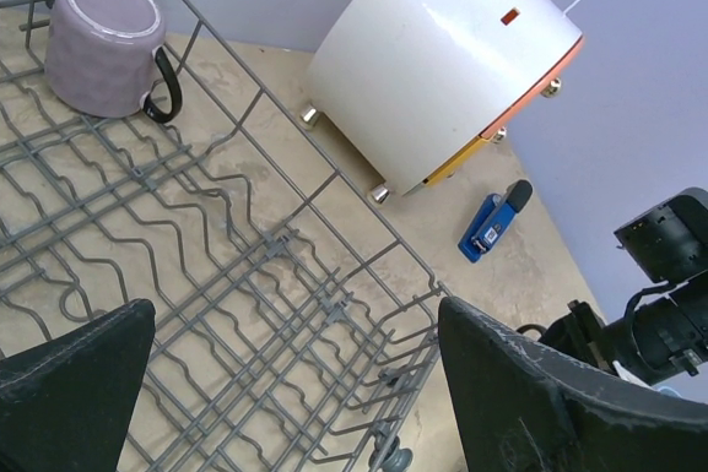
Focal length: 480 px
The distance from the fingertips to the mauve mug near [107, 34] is three hundred twelve millimetres.
